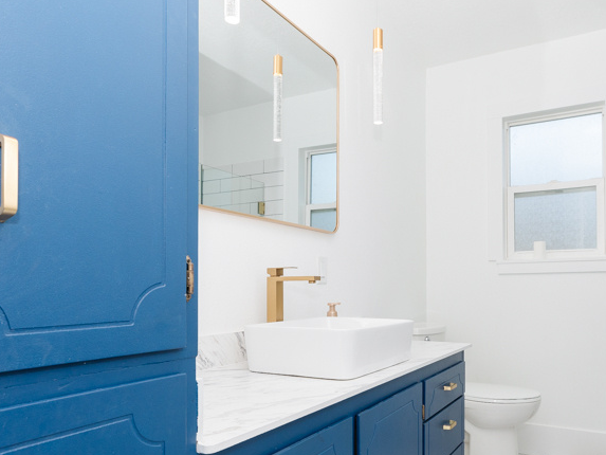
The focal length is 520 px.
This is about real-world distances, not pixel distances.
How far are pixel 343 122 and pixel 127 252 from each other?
1830mm

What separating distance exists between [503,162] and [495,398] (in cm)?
151

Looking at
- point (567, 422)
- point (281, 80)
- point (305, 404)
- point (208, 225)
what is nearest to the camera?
point (305, 404)

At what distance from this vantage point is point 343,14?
253 cm

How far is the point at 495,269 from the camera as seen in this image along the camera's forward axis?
3.11 m

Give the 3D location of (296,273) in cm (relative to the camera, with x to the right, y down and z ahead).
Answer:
(-2, 19, 212)

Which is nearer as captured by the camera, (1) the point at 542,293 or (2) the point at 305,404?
(2) the point at 305,404

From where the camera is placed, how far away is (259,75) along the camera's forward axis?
196 centimetres

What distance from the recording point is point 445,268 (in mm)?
3302

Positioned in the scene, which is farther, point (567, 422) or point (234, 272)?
point (567, 422)

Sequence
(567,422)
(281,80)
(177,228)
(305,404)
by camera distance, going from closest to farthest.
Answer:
(177,228) < (305,404) < (281,80) < (567,422)

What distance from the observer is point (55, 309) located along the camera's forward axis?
27.0 inches

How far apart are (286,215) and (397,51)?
1518 mm

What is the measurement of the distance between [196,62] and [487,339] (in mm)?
2726

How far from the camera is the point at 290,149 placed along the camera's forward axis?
2101 mm

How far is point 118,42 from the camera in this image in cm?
80

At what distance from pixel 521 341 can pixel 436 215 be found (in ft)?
3.15

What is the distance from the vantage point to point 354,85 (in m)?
2.59

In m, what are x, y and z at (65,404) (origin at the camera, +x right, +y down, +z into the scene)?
(-0.31, 0.23, 0.69)

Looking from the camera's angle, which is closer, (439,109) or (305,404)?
(305,404)

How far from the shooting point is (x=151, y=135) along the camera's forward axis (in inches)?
32.9

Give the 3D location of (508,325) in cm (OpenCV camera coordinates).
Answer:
(125, 60, 305)

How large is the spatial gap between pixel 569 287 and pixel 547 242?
1.03 feet
